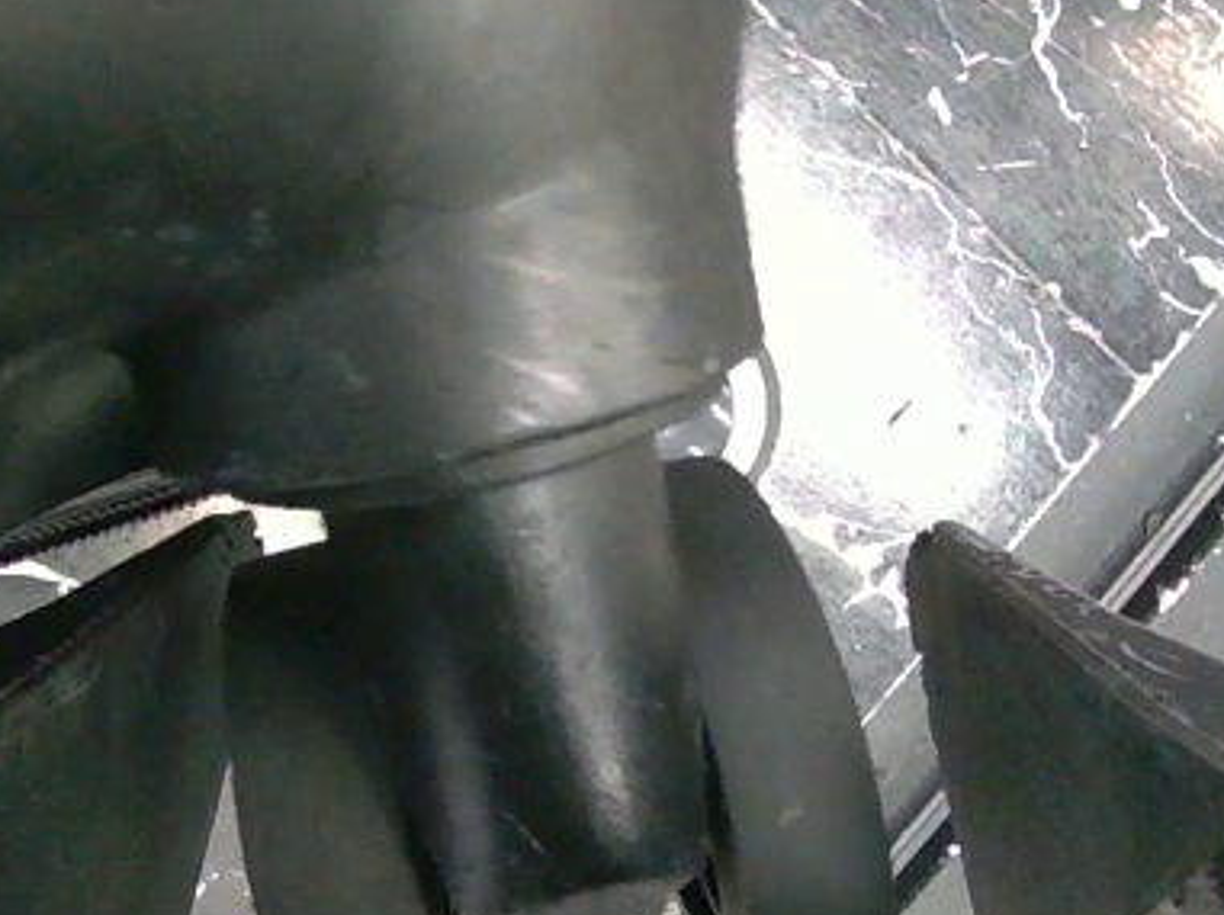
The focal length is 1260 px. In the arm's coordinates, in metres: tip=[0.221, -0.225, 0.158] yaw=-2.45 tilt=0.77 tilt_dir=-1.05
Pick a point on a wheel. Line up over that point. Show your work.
Wheel: pixel (795, 897)
Spot straight below the gripper: (579, 543)
Error right in the image: about 0.009 m
Error up in the image: about -0.017 m
Image right, in the arm's axes = (cos(yaw), sin(yaw)) = (cos(-2.45), sin(-2.45)) = (-0.770, -0.638)
Image up, in the arm's axes = (-sin(yaw), cos(yaw)) = (0.638, -0.770)
Move = error right * image right + error up * image up = 0.009 * (-0.770, -0.638) + (-0.017) * (0.638, -0.770) = (-0.018, 0.007) m
Goal = tip + move = (0.221, -0.225) + (-0.018, 0.007) = (0.203, -0.218) m
Distance to move = sqrt((-0.018)^2 + 0.007^2) = 0.019 m
Lined up already (within 0.02 m)? 0.019 < 0.02, so yes
